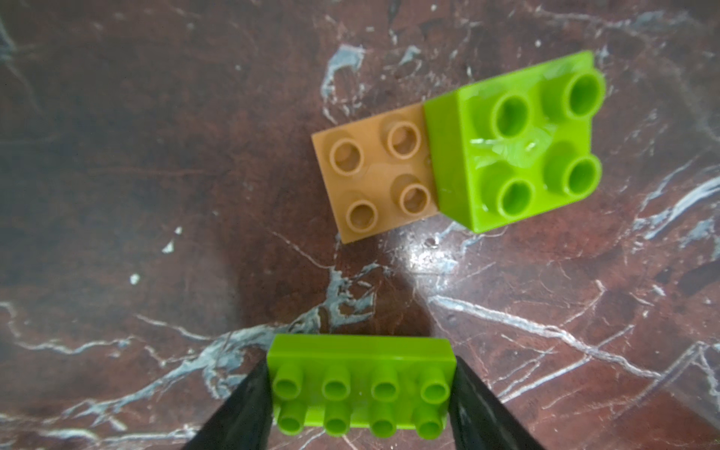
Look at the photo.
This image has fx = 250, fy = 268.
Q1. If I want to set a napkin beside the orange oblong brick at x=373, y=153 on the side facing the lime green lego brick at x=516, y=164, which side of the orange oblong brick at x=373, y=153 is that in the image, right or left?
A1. right

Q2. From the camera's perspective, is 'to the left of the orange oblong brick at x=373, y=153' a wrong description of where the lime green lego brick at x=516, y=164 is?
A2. yes

